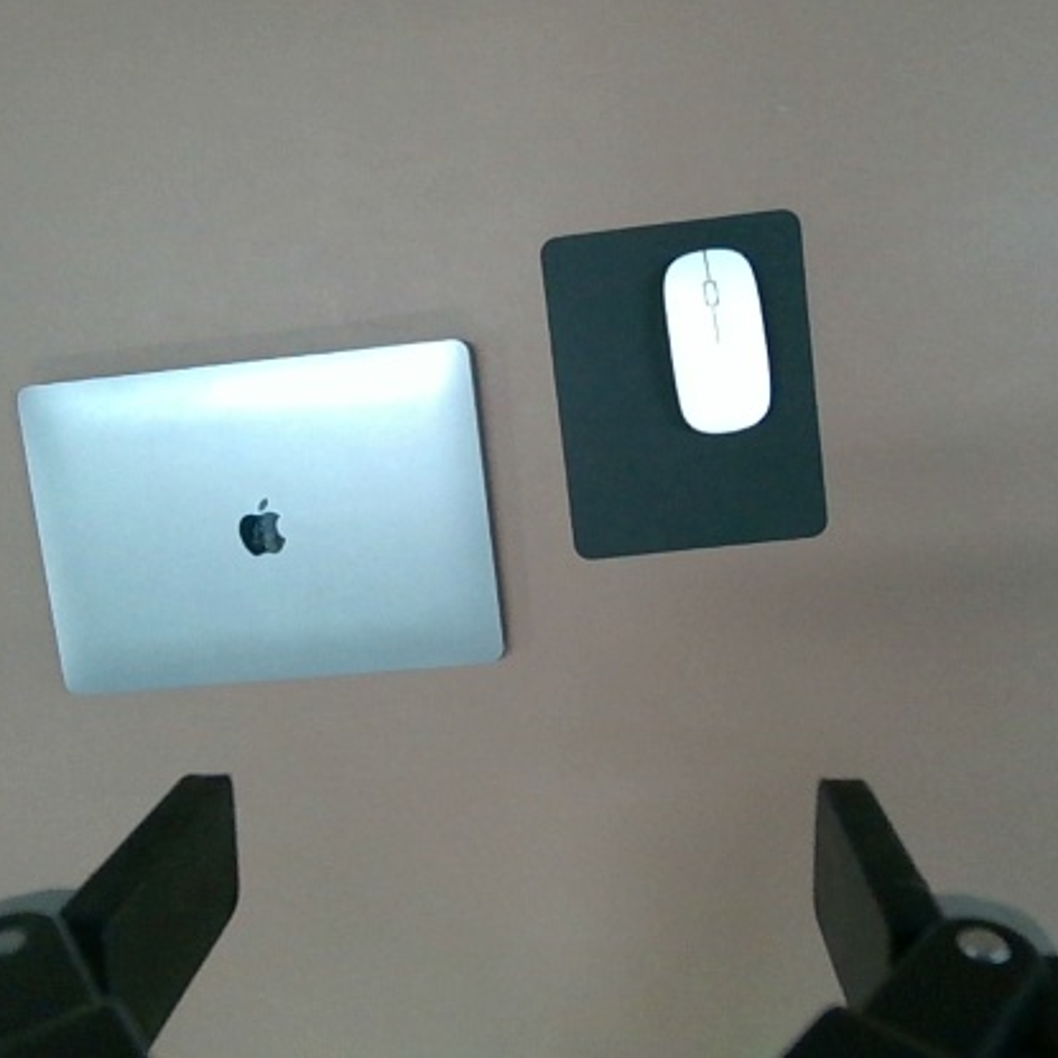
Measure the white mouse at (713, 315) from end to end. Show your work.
Physical span ≈ 11.3 cm
Opposite edges: (704, 250), (730, 432)
Span in pixels = √((730 − 704)² + (432 − 250)²) = 184 px
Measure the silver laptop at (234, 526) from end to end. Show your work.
Physical span ≈ 30.3 cm
Opposite edges: (41, 547), (485, 499)
Span in pixels = √((485 − 41)² + (547 − 499)²) = 447 px
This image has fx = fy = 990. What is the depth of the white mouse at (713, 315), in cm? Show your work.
Distance from the camera = focal length × physical span ÷ span in pixels = 990 × 11.3 ÷ 184 = 60.8 cm
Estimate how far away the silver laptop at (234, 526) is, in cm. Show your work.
Distance from the camera = focal length × physical span ÷ span in pixels = 990 × 30.3 ÷ 447 = 67.1 cm
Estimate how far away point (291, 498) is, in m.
0.65
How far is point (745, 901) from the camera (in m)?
0.67
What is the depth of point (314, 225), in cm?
63.6
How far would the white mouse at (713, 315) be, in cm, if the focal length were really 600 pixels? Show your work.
Distance from the camera = focal length × physical span ÷ span in pixels = 600 × 11.3 ÷ 184 = 36.8 cm
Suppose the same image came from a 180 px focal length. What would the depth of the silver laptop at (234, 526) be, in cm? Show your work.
Distance from the camera = focal length × physical span ÷ span in pixels = 180 × 30.3 ÷ 447 = 12.2 cm
